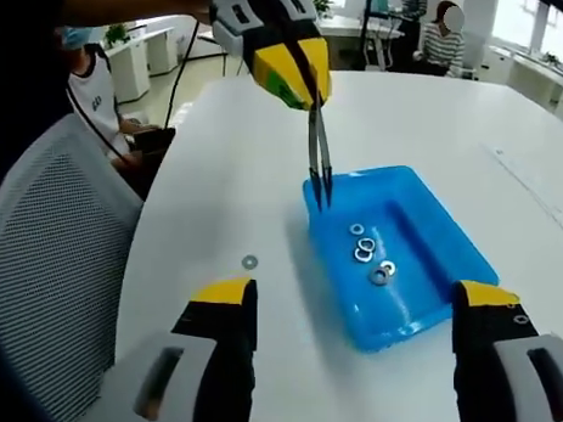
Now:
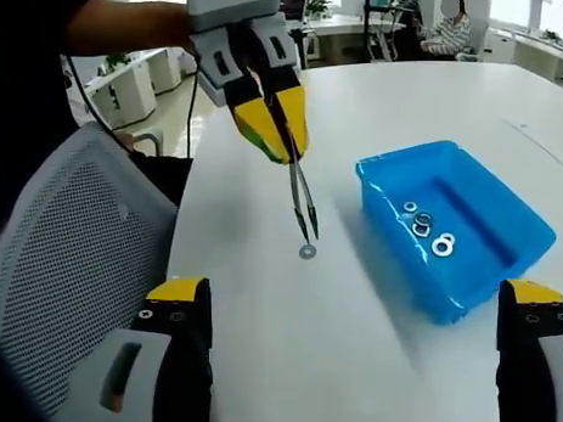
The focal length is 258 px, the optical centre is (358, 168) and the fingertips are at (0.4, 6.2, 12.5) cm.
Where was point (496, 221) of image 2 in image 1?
[442, 255]
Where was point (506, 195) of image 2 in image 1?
[454, 230]
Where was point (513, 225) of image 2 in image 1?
[457, 262]
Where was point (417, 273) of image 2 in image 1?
[348, 299]
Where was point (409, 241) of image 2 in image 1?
[347, 265]
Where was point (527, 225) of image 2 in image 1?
[470, 265]
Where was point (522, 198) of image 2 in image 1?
[469, 237]
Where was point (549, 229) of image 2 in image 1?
[492, 272]
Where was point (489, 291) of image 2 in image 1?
[420, 325]
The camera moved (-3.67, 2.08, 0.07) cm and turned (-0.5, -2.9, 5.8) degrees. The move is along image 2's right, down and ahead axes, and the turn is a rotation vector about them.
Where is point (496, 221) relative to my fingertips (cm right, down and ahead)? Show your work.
Match in image 1: (442, 255)
Lens distortion: too large to triangulate
Depth by eye ≈ 22.8 cm
Right of the camera ≈ 13.9 cm
Down from the camera ≈ 5.4 cm
From the fingertips = (right, down, depth) − fingertips = (13.9, 5.4, 22.8) − (0.4, 6.2, 12.5) = (13.5, -0.8, 10.3) cm
Between the fingers? no
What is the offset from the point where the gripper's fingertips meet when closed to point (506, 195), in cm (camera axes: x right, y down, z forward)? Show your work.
Match in image 1: (454, 230)
Lens distortion: too large to triangulate
Depth by eye ≈ 21.5 cm
Right of the camera ≈ 14.1 cm
Down from the camera ≈ 2.5 cm
From the fingertips = (right, down, depth) − fingertips = (14.1, 2.5, 21.5) − (0.4, 6.2, 12.5) = (13.7, -3.7, 9.0) cm
Between the fingers? no
